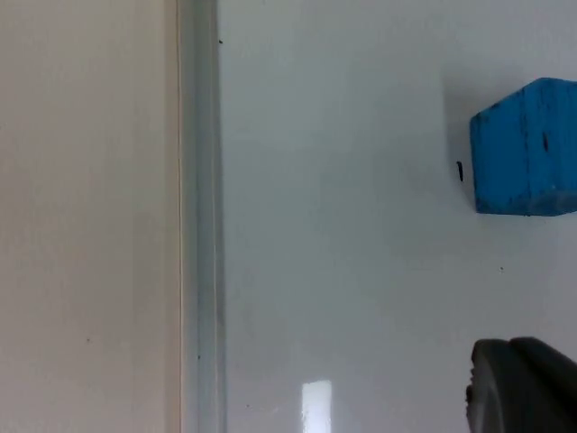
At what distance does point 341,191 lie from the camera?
0.845 ft

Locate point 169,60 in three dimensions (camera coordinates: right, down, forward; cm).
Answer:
(-5.4, -7.3, 24.5)

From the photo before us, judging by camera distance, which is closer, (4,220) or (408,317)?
(4,220)

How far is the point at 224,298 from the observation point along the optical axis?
231 mm

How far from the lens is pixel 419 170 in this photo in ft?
0.896

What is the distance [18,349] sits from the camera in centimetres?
20.5

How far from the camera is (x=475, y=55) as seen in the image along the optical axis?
297 mm

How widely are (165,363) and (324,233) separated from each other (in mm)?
88

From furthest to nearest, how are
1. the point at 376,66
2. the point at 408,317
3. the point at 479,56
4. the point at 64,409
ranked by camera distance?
the point at 479,56
the point at 376,66
the point at 408,317
the point at 64,409

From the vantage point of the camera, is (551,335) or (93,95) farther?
(551,335)

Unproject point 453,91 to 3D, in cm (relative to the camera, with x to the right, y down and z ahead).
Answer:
(8.3, -7.0, 28.8)

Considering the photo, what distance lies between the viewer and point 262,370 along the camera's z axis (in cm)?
23.1

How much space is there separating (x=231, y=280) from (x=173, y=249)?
1.08 inches

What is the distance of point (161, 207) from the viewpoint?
0.231 m

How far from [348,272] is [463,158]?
8.9cm

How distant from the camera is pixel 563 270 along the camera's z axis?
28.9cm

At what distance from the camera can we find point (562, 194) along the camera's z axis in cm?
23.3

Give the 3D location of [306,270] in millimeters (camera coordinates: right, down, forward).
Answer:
(7, 20, 245)

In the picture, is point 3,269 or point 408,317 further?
point 408,317

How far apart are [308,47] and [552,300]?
176 millimetres

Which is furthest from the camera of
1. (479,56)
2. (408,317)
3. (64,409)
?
(479,56)

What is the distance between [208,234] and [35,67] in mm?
97

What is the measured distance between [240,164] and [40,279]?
0.305ft
